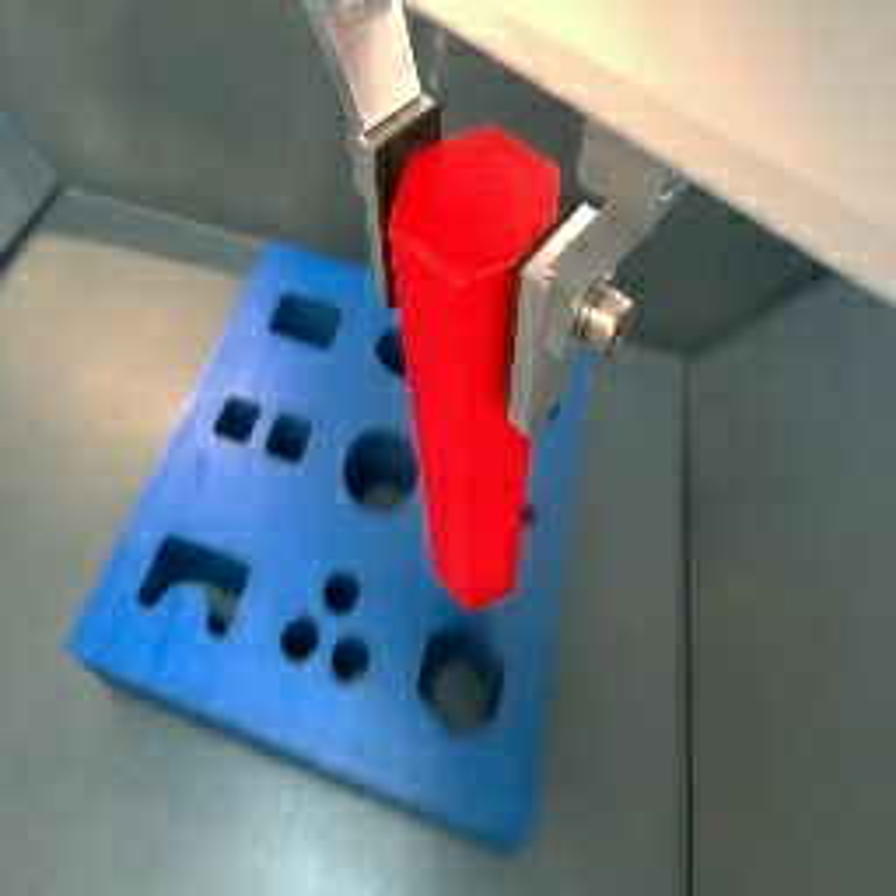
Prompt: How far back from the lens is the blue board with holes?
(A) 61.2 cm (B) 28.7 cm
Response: (B) 28.7 cm

